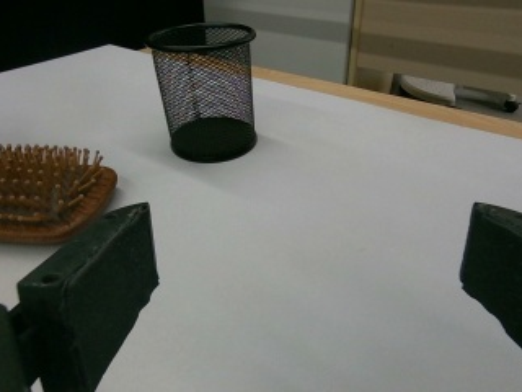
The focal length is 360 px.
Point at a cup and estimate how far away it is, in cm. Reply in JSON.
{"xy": [204, 90], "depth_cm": 27.8}
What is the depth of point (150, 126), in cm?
37.3
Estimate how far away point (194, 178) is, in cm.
29.3
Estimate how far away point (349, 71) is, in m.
1.462
